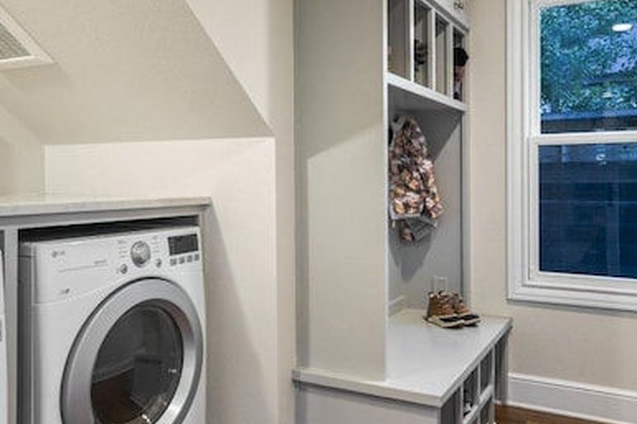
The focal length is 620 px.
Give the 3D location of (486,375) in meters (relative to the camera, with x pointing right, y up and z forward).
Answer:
(0.73, -0.71, 2.75)

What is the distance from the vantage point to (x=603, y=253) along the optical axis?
2.95m

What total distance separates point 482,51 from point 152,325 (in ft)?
6.86

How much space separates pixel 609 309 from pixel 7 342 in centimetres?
252

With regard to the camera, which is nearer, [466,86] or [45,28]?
[45,28]

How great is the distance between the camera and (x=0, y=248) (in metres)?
1.49

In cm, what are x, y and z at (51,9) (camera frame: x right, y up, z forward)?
(-81, 62, 183)

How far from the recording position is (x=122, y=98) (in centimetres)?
213

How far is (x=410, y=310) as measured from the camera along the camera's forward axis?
3.26m

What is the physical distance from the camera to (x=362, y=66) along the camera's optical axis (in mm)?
2063

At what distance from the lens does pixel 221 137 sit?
2134 mm

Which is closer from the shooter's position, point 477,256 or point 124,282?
point 124,282

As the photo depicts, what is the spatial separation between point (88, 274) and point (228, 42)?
801 mm

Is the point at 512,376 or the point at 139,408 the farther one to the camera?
the point at 512,376

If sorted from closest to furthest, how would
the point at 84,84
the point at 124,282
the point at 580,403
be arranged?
the point at 124,282
the point at 84,84
the point at 580,403

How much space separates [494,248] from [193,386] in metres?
1.72

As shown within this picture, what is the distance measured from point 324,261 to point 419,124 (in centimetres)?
132

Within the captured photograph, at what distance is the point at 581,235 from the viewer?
9.81 ft

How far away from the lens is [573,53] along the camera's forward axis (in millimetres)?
2963

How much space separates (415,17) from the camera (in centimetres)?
257

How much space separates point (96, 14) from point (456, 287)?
2.16m

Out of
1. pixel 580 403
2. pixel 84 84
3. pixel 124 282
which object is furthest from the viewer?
pixel 580 403

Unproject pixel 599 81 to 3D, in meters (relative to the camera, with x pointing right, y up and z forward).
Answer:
(1.33, 0.62, 2.92)
